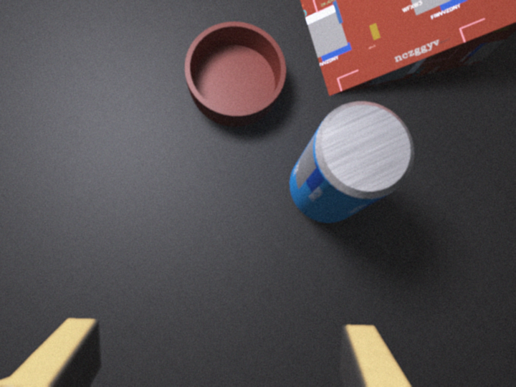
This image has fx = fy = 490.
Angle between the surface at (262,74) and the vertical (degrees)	90°
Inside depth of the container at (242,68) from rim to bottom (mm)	30 mm
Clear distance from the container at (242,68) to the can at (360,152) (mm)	49 mm
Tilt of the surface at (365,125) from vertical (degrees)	90°
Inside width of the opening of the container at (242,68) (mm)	77 mm
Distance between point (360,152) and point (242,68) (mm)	177 mm
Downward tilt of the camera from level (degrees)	78°
